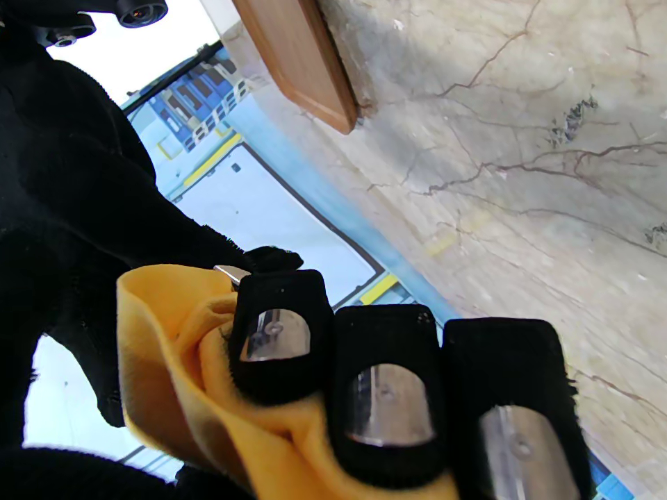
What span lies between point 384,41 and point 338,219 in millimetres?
420

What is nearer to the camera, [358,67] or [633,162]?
[633,162]

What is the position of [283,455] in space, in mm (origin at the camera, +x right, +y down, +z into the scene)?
(-11, 44, 79)

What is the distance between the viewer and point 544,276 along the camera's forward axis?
255 millimetres

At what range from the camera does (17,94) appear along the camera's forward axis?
0.389 feet

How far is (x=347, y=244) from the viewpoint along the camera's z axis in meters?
0.620

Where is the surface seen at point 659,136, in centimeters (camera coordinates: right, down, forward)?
(11.0, -3.8, 13.4)

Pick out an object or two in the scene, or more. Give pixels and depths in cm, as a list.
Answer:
- bunched yellow cloth (186, 388): 9.0 cm

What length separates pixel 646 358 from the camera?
0.699 feet

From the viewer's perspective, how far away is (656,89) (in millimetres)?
126

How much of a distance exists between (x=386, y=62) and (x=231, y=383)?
9.47 inches

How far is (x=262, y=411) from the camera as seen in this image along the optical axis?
0.284 ft

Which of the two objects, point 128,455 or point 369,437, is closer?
point 369,437

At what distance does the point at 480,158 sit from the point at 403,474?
0.672 feet

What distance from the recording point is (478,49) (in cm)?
18.2

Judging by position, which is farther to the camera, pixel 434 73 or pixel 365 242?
pixel 365 242

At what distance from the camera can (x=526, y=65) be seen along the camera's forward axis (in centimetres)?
16.4

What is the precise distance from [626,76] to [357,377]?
0.438ft
